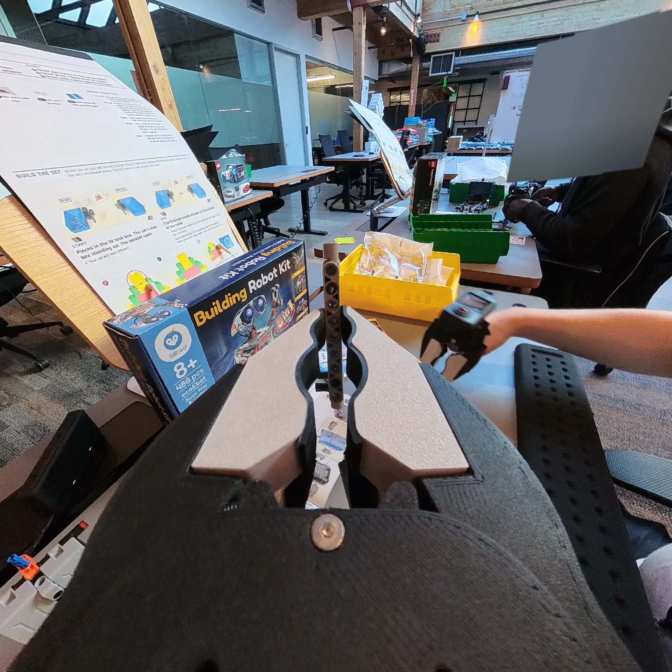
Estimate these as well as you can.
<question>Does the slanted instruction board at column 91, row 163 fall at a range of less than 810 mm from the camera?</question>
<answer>Yep.</answer>
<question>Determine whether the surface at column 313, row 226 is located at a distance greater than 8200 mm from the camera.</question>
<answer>Nope.</answer>
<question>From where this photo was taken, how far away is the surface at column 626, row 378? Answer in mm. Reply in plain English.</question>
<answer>The z-distance from the camera to the surface at column 626, row 378 is 1461 mm.</answer>
